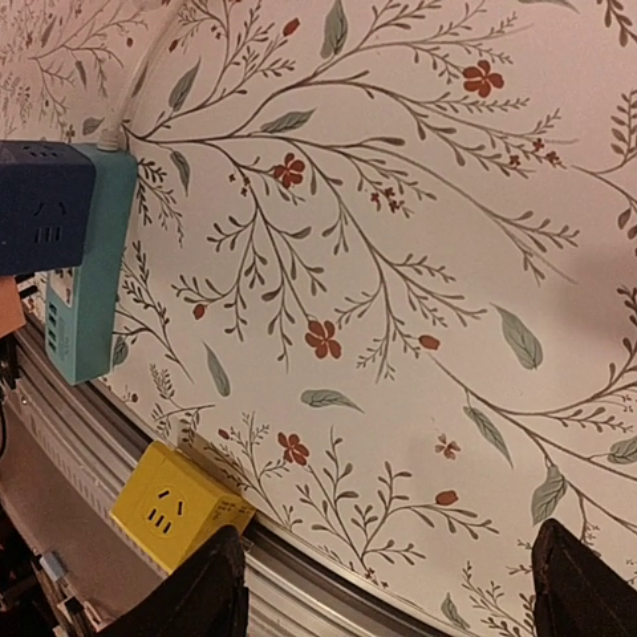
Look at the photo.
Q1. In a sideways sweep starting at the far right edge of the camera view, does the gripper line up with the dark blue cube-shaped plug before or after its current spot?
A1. after

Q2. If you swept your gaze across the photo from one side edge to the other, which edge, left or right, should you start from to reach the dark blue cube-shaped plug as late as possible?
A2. right

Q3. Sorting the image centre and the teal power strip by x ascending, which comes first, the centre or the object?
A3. the object

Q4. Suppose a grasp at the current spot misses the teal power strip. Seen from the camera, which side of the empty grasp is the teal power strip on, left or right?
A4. left

